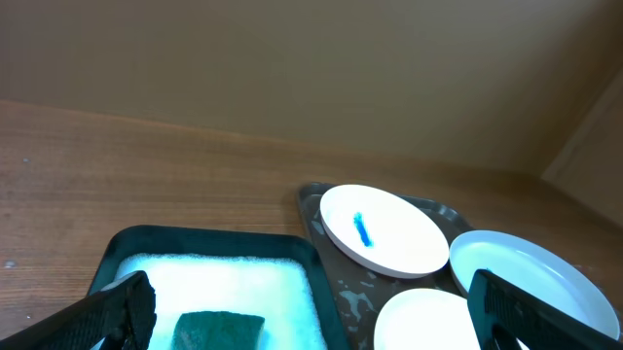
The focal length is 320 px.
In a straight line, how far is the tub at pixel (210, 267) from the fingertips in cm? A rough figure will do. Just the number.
24

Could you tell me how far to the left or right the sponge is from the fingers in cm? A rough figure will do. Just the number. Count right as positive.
-7

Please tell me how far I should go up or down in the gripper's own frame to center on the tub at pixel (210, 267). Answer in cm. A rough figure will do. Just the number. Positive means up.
-14

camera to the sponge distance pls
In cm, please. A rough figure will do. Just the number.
23

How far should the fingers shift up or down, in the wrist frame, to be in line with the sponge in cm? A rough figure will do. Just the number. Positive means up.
-13

